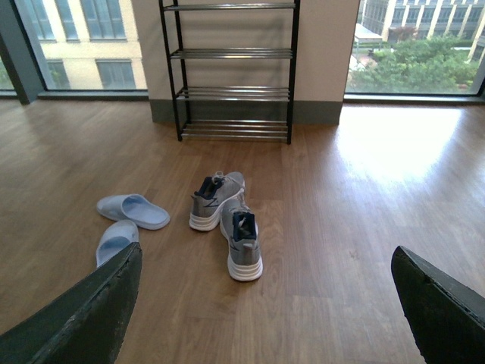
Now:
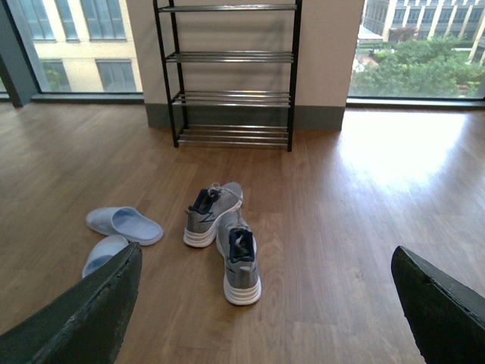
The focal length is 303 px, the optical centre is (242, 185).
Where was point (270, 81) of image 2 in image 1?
[270, 77]
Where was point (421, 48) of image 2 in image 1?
[420, 48]
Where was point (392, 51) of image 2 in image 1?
[392, 50]
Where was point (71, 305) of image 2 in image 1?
on the gripper
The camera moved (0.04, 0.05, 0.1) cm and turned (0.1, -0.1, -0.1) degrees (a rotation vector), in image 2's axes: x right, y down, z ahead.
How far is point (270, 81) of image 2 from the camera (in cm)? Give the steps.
Same point in image 1: (270, 77)
Lens distortion: small
Without the rotation = (270, 77) rotated by (-0.1, 0.1, 0.1) degrees = (271, 78)
Parallax in y = 78 - 81 = -3 px, too small to triangulate
Estimated depth ≈ 138.3 cm
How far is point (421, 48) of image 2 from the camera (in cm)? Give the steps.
Same point in image 1: (420, 48)
Lens distortion: small
Without the rotation = (420, 48) rotated by (-0.1, 0.1, 0.1) degrees = (421, 49)
Parallax in y = 49 - 48 = 1 px, too small to triangulate
Estimated depth ≈ 173.2 cm
